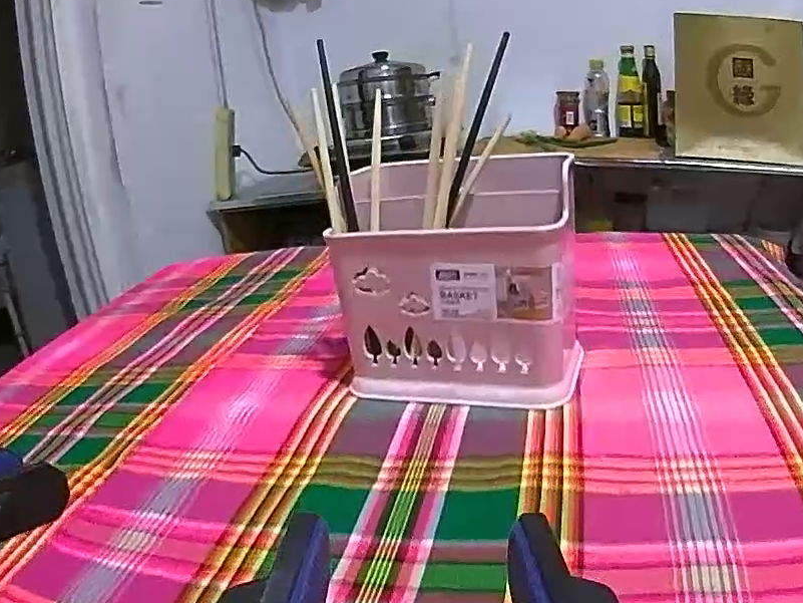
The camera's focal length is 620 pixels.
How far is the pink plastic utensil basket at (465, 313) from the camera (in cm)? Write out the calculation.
Physical span ≈ 14.4 cm
Edges: (338, 292), (572, 279)
Apparent span = √((572 − 338)² + (292 − 279)²) = 234 px
Depth = focal length × physical span ÷ apparent span = 620 × 14.4 ÷ 234 = 38.2 cm
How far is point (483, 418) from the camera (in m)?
0.36
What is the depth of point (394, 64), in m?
1.39
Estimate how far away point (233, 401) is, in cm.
42.4
